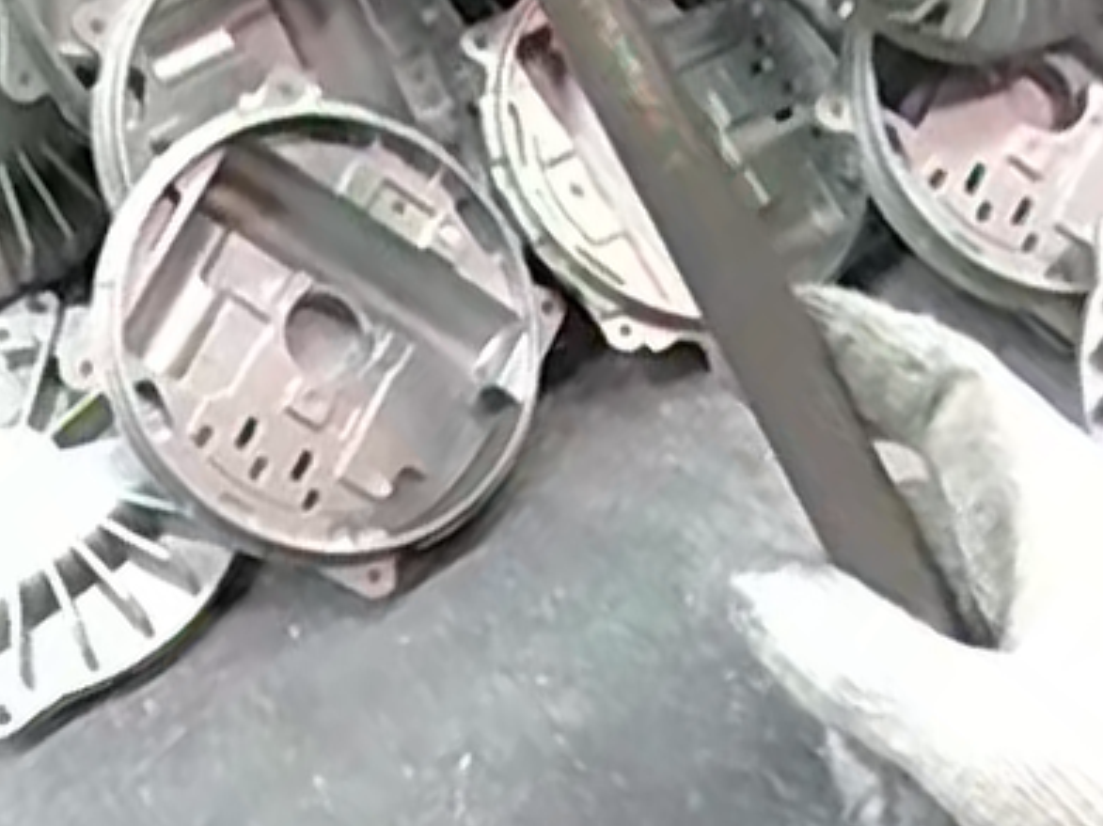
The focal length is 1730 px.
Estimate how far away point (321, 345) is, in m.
0.412
